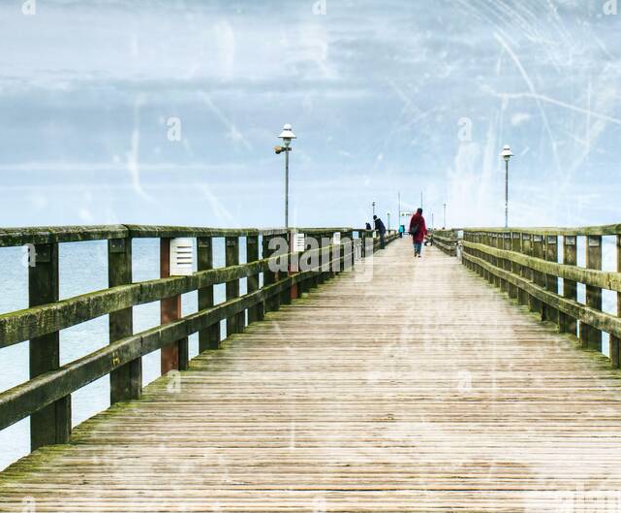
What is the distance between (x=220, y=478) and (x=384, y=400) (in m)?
2.62

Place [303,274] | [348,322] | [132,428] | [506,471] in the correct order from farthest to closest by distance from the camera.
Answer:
[303,274] → [348,322] → [132,428] → [506,471]

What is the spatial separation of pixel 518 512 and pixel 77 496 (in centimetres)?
209

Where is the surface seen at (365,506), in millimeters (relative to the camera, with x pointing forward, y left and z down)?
(4669, -257, 1163)

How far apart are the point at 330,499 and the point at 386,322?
9.20 m

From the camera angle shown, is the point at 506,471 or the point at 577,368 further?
the point at 577,368

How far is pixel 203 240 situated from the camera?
10052mm

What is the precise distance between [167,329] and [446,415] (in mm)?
2491

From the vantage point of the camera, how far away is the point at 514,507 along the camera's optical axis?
4.61 meters

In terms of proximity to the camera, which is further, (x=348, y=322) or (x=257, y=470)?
(x=348, y=322)

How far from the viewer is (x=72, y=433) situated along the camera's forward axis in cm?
624

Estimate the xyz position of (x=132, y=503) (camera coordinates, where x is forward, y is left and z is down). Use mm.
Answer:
(4730, 838, 1163)

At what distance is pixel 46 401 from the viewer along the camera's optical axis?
5633 mm

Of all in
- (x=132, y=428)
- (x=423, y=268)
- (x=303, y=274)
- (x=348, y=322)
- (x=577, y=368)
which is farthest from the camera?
(x=423, y=268)

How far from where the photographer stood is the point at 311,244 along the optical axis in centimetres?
1967

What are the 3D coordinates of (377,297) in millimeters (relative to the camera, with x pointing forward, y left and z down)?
(18879, -1247, 765)

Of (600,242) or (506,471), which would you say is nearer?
(506,471)

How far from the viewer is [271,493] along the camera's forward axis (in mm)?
4916

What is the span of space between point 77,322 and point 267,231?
25.8 feet

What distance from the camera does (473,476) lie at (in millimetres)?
5211

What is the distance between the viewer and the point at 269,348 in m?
10.9

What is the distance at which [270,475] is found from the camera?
526 cm

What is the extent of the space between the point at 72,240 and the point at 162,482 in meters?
1.97
